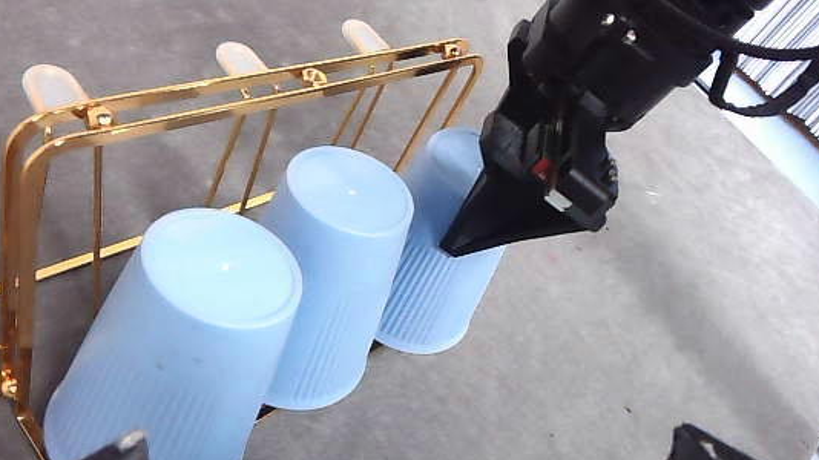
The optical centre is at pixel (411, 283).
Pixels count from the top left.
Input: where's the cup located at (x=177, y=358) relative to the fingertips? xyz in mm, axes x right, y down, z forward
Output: (-75, -6, 97)
